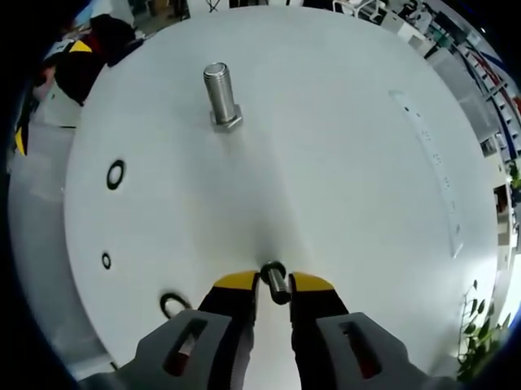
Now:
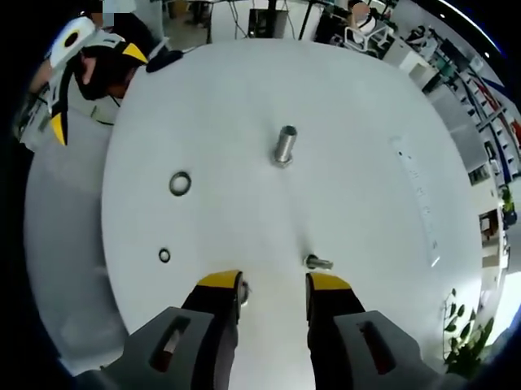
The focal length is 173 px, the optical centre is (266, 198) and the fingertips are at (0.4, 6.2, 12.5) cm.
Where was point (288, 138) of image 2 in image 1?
[217, 81]
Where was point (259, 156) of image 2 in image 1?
[201, 124]
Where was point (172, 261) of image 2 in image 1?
[113, 267]
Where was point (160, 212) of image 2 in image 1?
[100, 210]
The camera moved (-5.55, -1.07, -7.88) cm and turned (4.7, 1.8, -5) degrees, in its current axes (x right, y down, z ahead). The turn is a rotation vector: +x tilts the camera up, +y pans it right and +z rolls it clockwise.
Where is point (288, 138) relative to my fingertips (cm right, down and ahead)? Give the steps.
Same point in image 1: (217, 81)
Lens distortion: too large to triangulate
Depth by eye ≈ 18.1 cm
Right of the camera ≈ 2.4 cm
Down from the camera ≈ -6.6 cm
Offset = (right, down, depth) − fingertips = (2.4, -6.6, 18.1) − (0.4, 6.2, 12.5) = (2.0, -12.8, 5.6) cm
Is that point where the fingertips would close? no
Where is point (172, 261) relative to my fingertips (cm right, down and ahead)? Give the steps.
Same point in image 1: (113, 267)
Lens distortion: too large to triangulate
Depth by eye ≈ 18.5 cm
Right of the camera ≈ -12.0 cm
Down from the camera ≈ 8.0 cm
Offset = (right, down, depth) − fingertips = (-12.0, 8.0, 18.5) − (0.4, 6.2, 12.5) = (-12.4, 1.8, 6.0) cm
Is that point where the fingertips would close? no
